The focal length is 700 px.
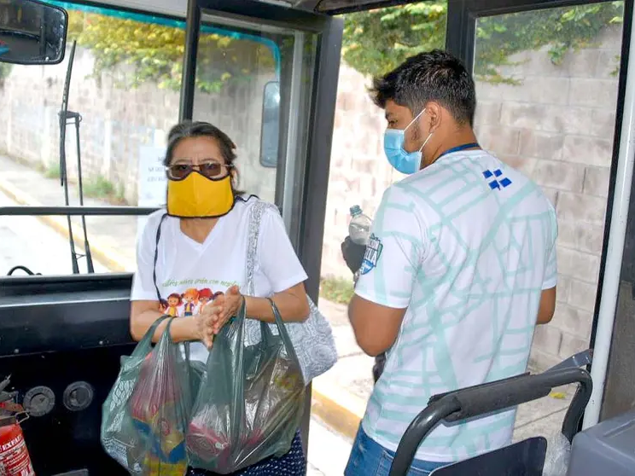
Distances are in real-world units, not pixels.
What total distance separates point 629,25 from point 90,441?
2540 mm

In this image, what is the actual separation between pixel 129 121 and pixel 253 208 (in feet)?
5.15

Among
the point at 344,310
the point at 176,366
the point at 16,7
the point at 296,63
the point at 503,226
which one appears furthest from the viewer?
the point at 344,310

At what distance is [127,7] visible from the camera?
3112 mm

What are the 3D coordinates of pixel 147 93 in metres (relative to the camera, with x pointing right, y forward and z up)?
(-0.87, 3.59, 0.74)

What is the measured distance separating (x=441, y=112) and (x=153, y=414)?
1.14 metres

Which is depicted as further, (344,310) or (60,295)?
(344,310)

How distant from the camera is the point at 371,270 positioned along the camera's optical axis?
64.2 inches

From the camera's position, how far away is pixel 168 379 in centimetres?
198

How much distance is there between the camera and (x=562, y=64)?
295cm

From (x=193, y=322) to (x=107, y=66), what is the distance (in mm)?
1738

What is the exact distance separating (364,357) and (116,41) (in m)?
3.62

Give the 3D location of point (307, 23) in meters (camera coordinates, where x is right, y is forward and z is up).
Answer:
(-0.05, 3.35, 1.02)

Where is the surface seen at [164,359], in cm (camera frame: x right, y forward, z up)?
(-43, 199, -34)

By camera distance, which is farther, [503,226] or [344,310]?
[344,310]

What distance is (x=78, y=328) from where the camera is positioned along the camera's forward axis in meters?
2.80

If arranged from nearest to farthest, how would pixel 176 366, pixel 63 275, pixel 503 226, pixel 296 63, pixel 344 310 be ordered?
pixel 503 226
pixel 176 366
pixel 63 275
pixel 296 63
pixel 344 310

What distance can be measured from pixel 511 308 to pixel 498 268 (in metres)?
0.12

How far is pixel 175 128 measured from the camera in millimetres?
2334

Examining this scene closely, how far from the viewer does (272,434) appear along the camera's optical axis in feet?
6.66

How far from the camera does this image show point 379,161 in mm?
6850

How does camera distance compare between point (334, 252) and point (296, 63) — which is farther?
point (334, 252)

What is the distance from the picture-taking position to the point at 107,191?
11.6 feet
